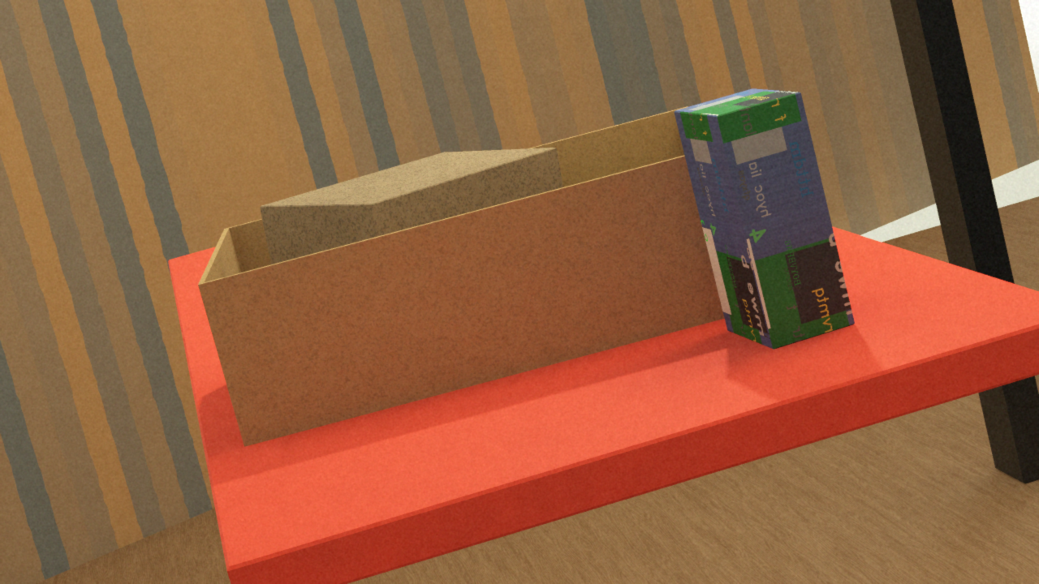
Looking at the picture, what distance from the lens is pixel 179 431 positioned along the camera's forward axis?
16.945 ft

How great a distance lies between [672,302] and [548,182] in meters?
0.193

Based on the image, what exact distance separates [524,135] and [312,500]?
175.49 inches

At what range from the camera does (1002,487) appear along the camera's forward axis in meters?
3.869

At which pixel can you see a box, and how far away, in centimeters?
(765, 216), 141.3 centimeters

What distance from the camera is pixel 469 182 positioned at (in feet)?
5.377

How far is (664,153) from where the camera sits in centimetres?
183.4

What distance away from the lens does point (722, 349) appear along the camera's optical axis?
1.464 metres

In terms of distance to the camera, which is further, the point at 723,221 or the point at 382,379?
the point at 382,379

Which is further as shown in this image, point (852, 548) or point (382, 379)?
point (852, 548)

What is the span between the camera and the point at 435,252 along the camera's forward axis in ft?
5.034

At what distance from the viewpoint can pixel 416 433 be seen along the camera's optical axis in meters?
1.451

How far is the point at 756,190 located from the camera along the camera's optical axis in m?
1.409

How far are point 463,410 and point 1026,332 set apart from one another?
38.7cm

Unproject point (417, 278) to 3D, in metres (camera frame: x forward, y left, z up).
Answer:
(1.537, 0.071, 0.009)

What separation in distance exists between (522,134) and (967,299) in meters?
4.370

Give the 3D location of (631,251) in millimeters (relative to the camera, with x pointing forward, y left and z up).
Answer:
(1544, -79, 29)

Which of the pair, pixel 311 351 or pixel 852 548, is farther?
pixel 852 548
